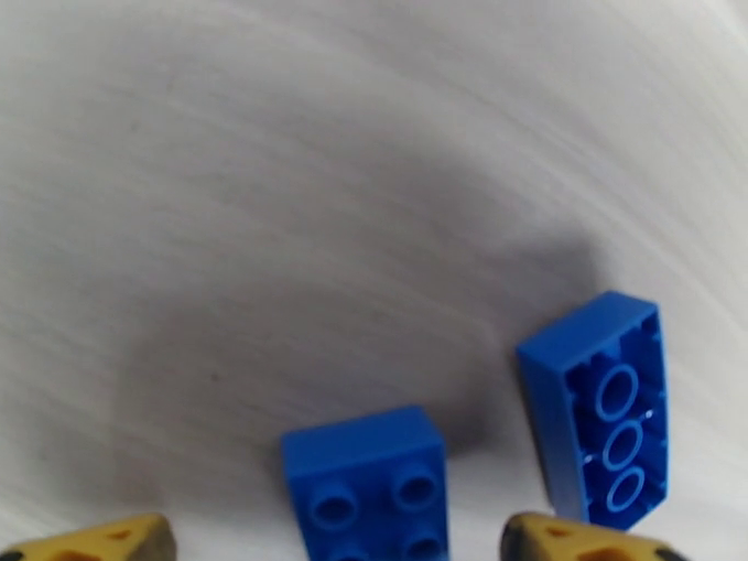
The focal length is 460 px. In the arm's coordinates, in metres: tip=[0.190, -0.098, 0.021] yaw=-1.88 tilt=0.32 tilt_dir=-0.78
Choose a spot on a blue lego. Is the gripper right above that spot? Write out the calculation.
Blue lego: at (367, 477)
Spot straight below the gripper: (339, 545)
Error right in the picture ≈ 0.005 m
Error up in the picture ≈ 0.020 m
Picture right, in the arm's axes = (cos(yaw), sin(yaw)) = (cos(-1.88), sin(-1.88)) = (-0.304, -0.953)
Picture up, in the arm's axes = (-sin(yaw), cos(yaw)) = (0.953, -0.304)
Move = error right * picture right + error up * picture up = 0.005 * (-0.304, -0.953) + 0.020 * (0.953, -0.304) = (0.018, -0.011) m
New position = tip + move = (0.190, -0.098) + (0.018, -0.011) = (0.208, -0.109) m
Distance to move = sqrt(0.018^2 + (-0.011)^2) = 0.021 m
Lined up (within 0.02 m)? 0.021 >= 0.02, so no
